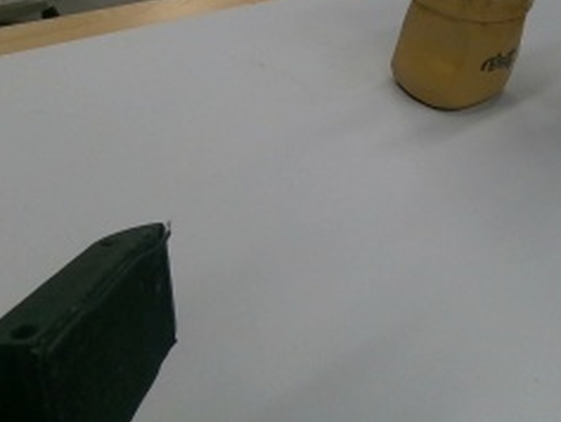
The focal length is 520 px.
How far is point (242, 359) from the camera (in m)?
0.198
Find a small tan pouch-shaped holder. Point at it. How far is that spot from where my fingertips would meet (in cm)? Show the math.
Where the fingertips would meet: at (382, 252), depth: about 11.4 cm
Small tan pouch-shaped holder: at (462, 32), depth: about 30.3 cm
Ahead = object depth - fingertip depth = 30.3 - 11.4 = 18.9 cm
Right of the fingertips: about 6.4 cm
Down from the fingertips: about -11.7 cm
Distance = sqrt(ahead^2 + right^2 + down^2) = sqrt(18.9^2 + 6.4^2 + (-11.7)^2) = 23.1 cm
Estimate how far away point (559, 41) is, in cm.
43.6
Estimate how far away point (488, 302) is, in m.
0.228
